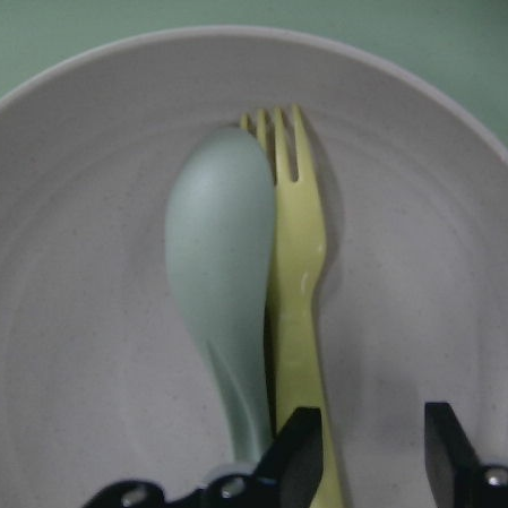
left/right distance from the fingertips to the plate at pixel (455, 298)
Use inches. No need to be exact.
right by 1
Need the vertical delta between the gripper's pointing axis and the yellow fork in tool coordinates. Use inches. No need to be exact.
up by 2
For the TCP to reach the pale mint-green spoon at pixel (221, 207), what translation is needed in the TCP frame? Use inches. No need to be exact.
left by 2, up by 3, back by 0
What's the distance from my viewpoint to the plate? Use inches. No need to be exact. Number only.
6
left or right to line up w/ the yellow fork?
left
